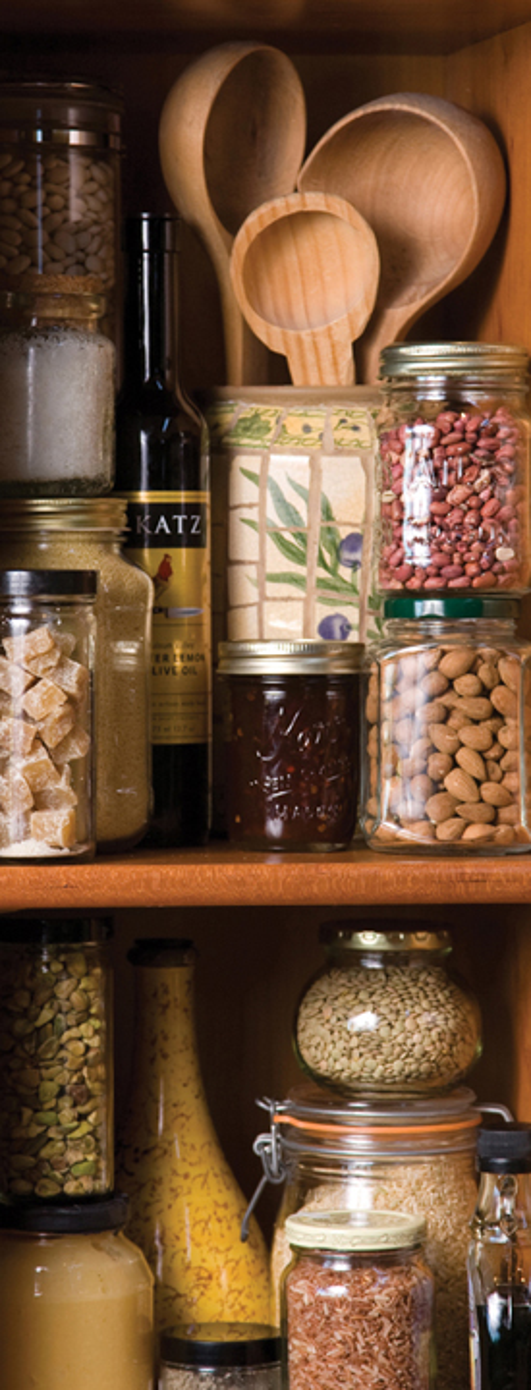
What length does the glass jar with metal lid @ (292, 742) have?

Physically, the glass jar with metal lid @ (292, 742) is about 10 centimetres in length.

What's the range from the camera to the wooden spoon @ (232, 163)?

The camera depth at the wooden spoon @ (232, 163) is 128 centimetres.

What's the grasp width for the wooden spoon @ (232, 163)?

The width of the wooden spoon @ (232, 163) is 7 centimetres.

Would a 10 centimetres slot accommodate the glass jar with metal lid @ (292, 742) widthwise?

Yes.

How long is the tall glass bottle @ (168, 531) please?

The actual length of the tall glass bottle @ (168, 531) is close to 31 centimetres.

